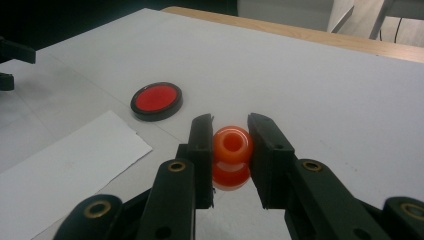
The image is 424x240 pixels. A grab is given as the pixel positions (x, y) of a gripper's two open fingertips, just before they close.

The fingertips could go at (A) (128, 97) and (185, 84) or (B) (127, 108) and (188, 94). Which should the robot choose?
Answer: B

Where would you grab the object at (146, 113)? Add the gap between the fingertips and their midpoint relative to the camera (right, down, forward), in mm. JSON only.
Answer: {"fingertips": [[124, 114], [189, 92]], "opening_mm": 90, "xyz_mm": [-72, -22, 295]}

